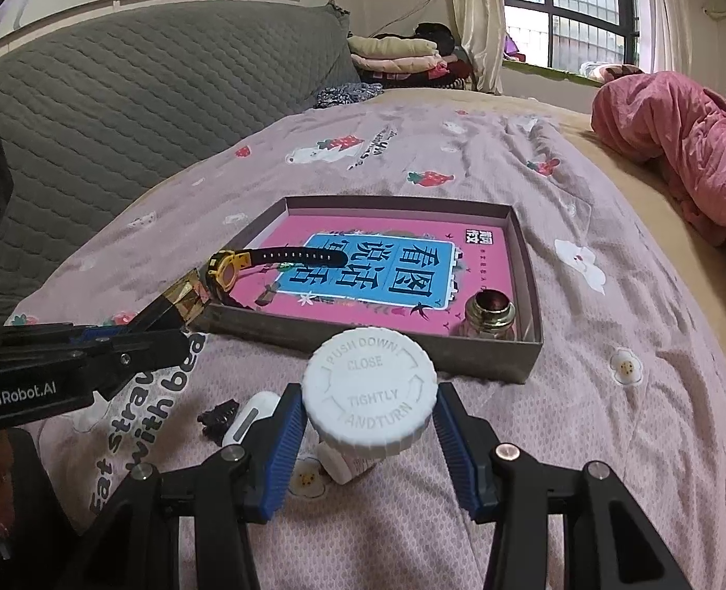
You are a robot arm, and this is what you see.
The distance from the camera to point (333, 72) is 1.308 metres.
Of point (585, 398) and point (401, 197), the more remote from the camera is point (401, 197).
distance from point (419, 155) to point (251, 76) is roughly 0.768 metres
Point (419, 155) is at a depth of 0.545 metres.
